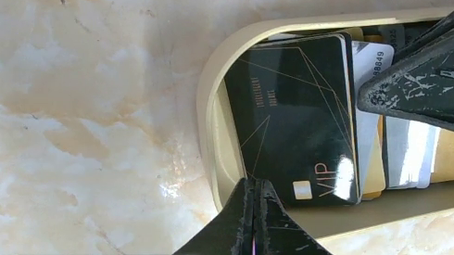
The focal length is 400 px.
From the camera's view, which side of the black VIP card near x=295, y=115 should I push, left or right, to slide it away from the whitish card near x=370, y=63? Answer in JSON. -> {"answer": "right"}
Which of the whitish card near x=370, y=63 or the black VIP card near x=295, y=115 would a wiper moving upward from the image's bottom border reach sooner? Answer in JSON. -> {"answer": "the black VIP card"}
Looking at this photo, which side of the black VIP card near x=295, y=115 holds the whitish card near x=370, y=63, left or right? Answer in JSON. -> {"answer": "right"}
